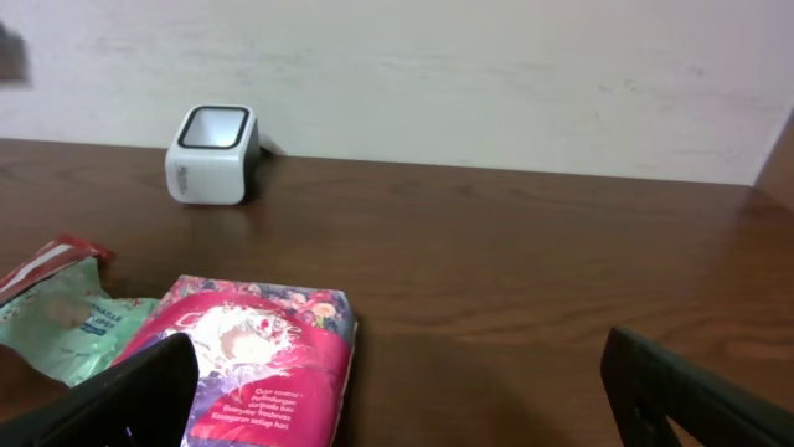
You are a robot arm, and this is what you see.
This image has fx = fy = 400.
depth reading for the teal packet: 10.2 inches
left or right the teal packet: left
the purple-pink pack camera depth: 9.0 inches
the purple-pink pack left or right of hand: left
